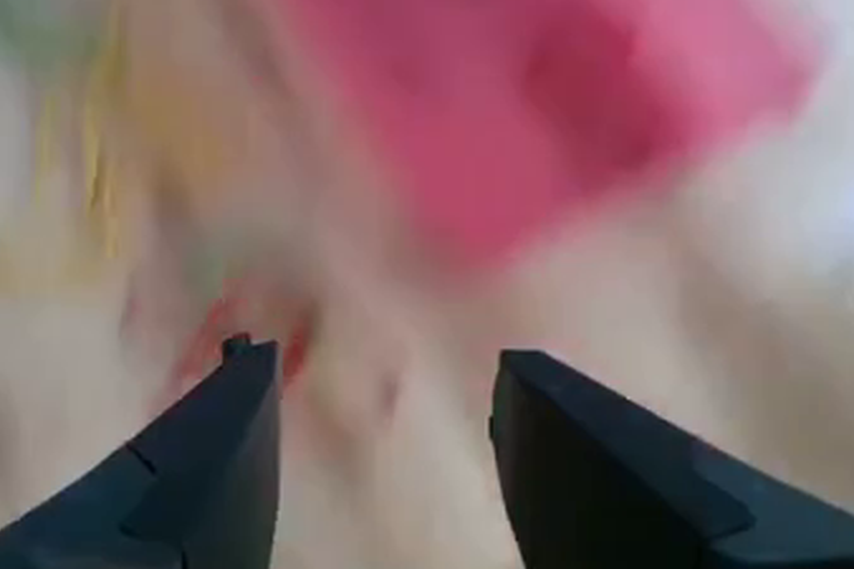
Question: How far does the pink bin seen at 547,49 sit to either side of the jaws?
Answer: Right 10.4 cm.

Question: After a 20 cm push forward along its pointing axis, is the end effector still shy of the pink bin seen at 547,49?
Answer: Yep.

